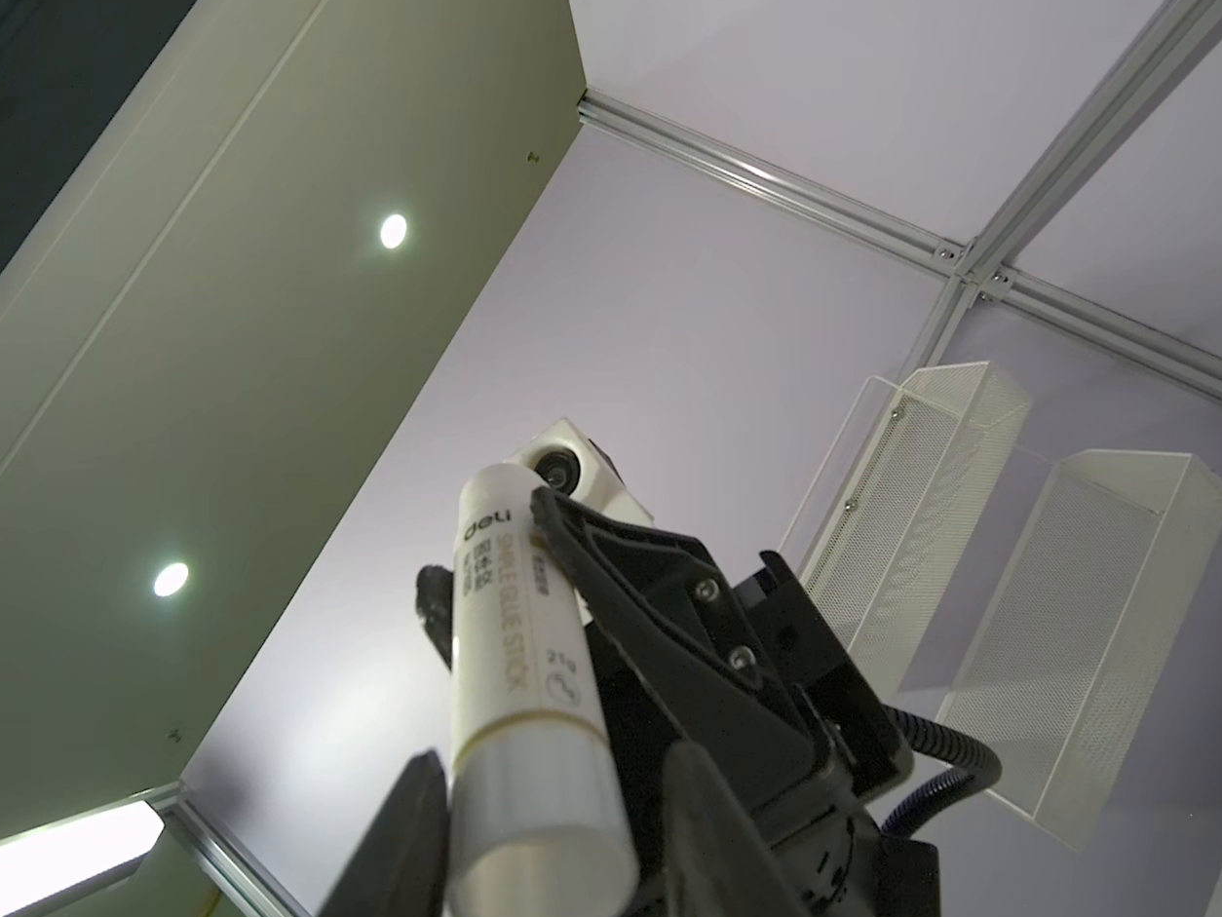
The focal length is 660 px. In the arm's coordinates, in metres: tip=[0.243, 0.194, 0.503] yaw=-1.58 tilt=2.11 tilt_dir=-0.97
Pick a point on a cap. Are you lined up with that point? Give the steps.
Cap: at (536, 851)
Where the gripper would land if it went straight down: (554, 784)
Error right in the picture ≈ -0.008 m
Error up in the picture ≈ -0.010 m
Picture right, in the arm's axes = (cos(yaw), sin(yaw)) = (cos(-1.58), sin(-1.58)) = (-0.009, -1.000)
Picture up, in the arm's axes = (-sin(yaw), cos(yaw)) = (1.000, -0.009)
Move = error right · picture right + error up · picture up = -0.008 · (-0.009, -1.000) + (-0.010) · (1.000, -0.009) = (-0.010, 0.008) m
Target = tip + move = (0.243, 0.194) + (-0.010, 0.008) = (0.233, 0.202) m
Distance to move = √((-0.010)² + 0.008²) = 0.013 m
Lined up (within 0.02 m)? 0.013 < 0.02, so yes
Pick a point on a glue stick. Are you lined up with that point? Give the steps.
Glue stick: at (516, 650)
Where the gripper would land if it went straight down: (554, 784)
Error right in the picture ≈ 0.011 m (measured parallel to the ground, though from here the point appears left of the landing spot)
Error up in the picture ≈ 0.001 m
Picture right, in the arm's axes = (cos(yaw), sin(yaw)) = (cos(-1.58), sin(-1.58)) = (-0.009, -1.000)
Picture up, in the arm's axes = (-sin(yaw), cos(yaw)) = (1.000, -0.009)
Move = error right · picture right + error up · picture up = 0.011 · (-0.009, -1.000) + 0.001 · (1.000, -0.009) = (0.001, -0.011) m
Target = tip + move = (0.243, 0.194) + (0.001, -0.011) = (0.244, 0.183) m
Distance to move = √(0.001² + (-0.011)²) = 0.011 m
Lined up (within 0.02 m)? 0.011 < 0.02, so yes
